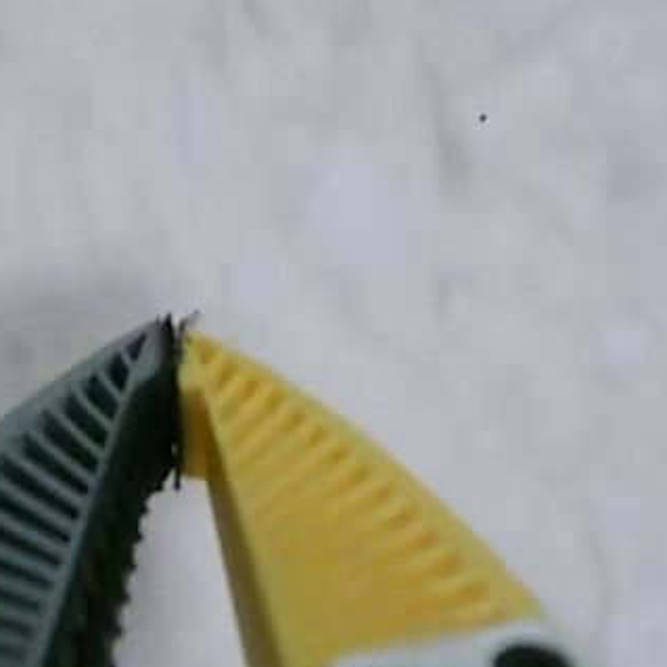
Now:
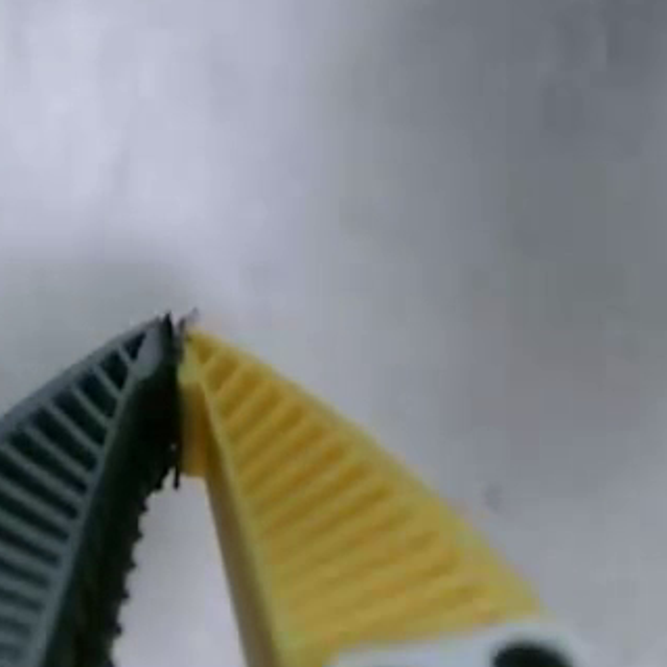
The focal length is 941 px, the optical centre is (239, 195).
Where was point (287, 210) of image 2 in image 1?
[25, 246]
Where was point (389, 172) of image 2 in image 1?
[115, 183]
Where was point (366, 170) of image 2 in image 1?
[93, 187]
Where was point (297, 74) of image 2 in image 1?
[5, 111]
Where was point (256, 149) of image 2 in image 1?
out of view
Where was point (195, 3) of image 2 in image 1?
out of view
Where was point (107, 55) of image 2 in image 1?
out of view
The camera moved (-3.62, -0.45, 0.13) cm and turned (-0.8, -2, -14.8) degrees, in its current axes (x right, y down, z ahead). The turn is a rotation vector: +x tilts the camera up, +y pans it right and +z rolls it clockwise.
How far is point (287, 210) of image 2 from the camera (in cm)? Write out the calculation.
Match in image 1: (25, 246)
Lens distortion: small
With the camera's turn undone = (25, 246) rotated by (0.8, 2, 14.8) degrees = (55, 181)
Shift in x = 55 - 287 = -232 px
Pixels from centre = 55 - 239 = -184 px
Depth = (focal length × move right - pixels from centre × move ahead) / shift = (941 × (-3.62) - (-184) × 0.13) / (-232) = (-3406.42 - (-23.92)) / (-232) = -3382.5 / (-232) = 14.6 cm
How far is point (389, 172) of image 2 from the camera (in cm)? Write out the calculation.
Match in image 1: (115, 183)
Lens distortion: small
With the camera's turn undone = (115, 183) rotated by (0.8, 2, 14.8) degrees = (157, 143)
Shift in x = 157 - 389 = -232 px
Pixels from centre = 157 - 239 = -82 px
Depth = (focal length × move right - pixels from centre × move ahead) / shift = (941 × (-3.62) - (-82) × 0.13) / (-232) = (-3406.42 - (-10.66)) / (-232) = -3395.76 / (-232) = 14.6 cm
